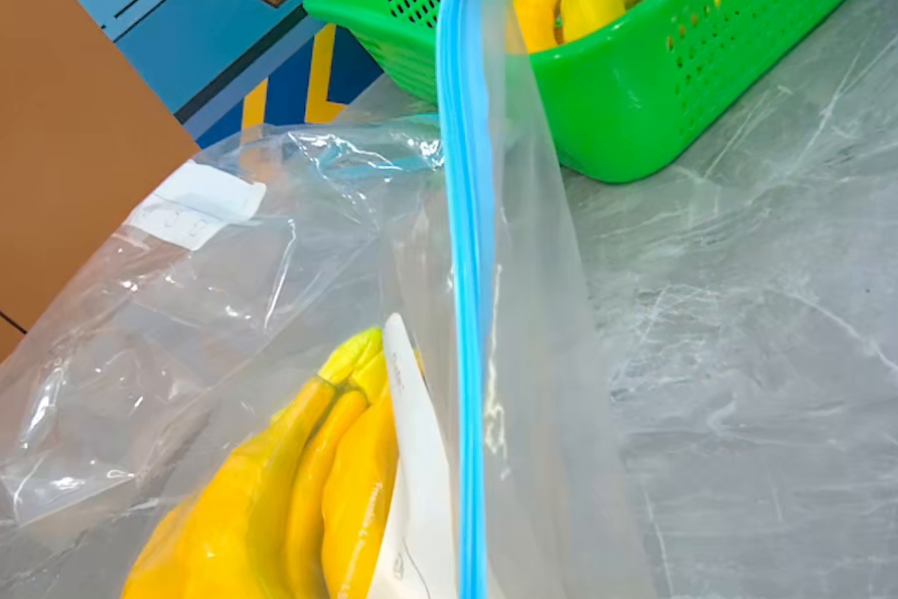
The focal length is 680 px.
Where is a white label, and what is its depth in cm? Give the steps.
Pixel: (198, 202)
Edges: (182, 245), (210, 167)
Span in pixels = √((210 − 182)² + (245 − 167)²) = 83 px
Physical span ≈ 4.8 cm
Distance = focal length × physical span / span in pixels = 680 × 4.8 / 83 = 39.3 cm
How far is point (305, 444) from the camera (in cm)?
27.1
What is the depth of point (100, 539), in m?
0.388
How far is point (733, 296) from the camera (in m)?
0.286
